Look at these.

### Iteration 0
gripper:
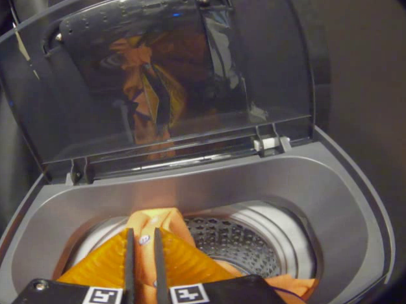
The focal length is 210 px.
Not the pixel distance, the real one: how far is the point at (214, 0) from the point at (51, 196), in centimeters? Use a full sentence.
Going straight from the point at (214, 0) to the point at (51, 196) covers 30.4 centimetres.

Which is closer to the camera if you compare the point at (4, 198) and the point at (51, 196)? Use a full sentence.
When the point at (4, 198) and the point at (51, 196) are compared by distance to the camera, the closer is the point at (51, 196).

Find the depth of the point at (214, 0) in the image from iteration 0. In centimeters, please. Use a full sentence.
The point at (214, 0) in the image from iteration 0 lies at roughly 15.6 centimetres from the camera.

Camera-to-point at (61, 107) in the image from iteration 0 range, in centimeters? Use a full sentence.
The point at (61, 107) in the image from iteration 0 sits 19.1 centimetres from the camera.


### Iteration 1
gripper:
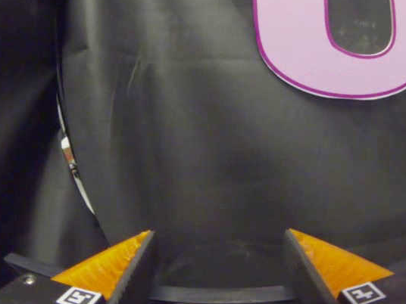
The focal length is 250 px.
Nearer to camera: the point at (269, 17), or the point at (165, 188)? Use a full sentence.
For the point at (269, 17) versus the point at (165, 188), closer to the camera is the point at (269, 17).

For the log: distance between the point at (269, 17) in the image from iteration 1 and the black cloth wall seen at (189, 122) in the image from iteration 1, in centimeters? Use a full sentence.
The vector from the point at (269, 17) in the image from iteration 1 to the black cloth wall seen at (189, 122) in the image from iteration 1 has a length of 20.5 centimetres.


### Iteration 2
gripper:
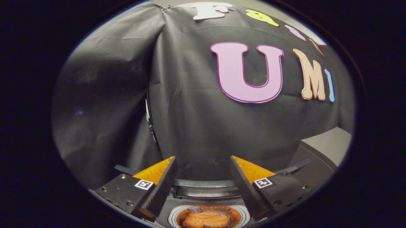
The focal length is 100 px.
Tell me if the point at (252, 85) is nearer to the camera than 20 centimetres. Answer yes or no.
no

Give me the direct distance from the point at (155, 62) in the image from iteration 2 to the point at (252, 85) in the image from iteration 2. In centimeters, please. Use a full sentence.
The distance separating the point at (155, 62) in the image from iteration 2 and the point at (252, 85) in the image from iteration 2 is roughly 37.1 centimetres.

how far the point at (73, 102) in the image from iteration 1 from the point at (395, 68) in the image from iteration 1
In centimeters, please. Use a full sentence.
The distance of the point at (73, 102) in the image from iteration 1 from the point at (395, 68) in the image from iteration 1 is about 45.4 centimetres.

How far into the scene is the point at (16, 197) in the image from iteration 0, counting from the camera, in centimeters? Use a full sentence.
From the lens, the point at (16, 197) in the image from iteration 0 is about 26.9 centimetres away.

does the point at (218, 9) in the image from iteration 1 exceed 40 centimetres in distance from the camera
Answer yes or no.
no

